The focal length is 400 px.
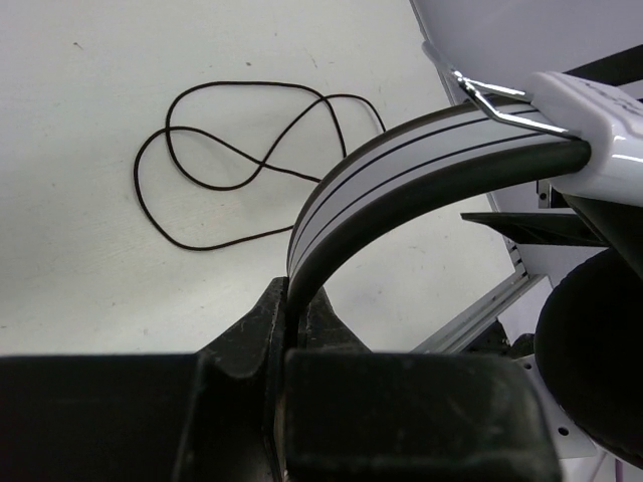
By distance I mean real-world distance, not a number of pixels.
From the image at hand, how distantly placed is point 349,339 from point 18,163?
0.446 metres

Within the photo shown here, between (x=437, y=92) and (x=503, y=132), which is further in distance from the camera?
(x=437, y=92)

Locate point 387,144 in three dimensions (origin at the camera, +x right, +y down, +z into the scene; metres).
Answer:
(0.020, -0.027, 0.107)

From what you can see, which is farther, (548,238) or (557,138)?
(548,238)

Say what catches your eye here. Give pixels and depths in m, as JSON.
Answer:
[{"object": "white headband", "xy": [402, 161], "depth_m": 0.097}]

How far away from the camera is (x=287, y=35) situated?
0.585m

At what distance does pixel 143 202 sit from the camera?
0.446 meters

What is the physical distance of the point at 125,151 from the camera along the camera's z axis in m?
0.447

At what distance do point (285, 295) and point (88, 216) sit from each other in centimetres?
37.7

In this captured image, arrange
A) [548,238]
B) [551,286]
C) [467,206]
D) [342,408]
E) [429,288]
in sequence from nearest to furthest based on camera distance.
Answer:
1. [342,408]
2. [548,238]
3. [429,288]
4. [467,206]
5. [551,286]

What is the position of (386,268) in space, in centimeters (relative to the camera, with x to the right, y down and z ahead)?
(11.2, 3.7, 61.2)

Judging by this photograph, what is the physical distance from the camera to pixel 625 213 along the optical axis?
0.329 feet

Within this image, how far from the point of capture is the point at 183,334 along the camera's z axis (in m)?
0.449

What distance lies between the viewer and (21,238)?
15.20 inches

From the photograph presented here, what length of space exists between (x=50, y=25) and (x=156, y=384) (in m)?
0.543

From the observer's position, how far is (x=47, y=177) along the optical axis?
1.330 feet

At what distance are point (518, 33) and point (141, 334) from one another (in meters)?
0.762

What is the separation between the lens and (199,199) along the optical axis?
0.482 metres
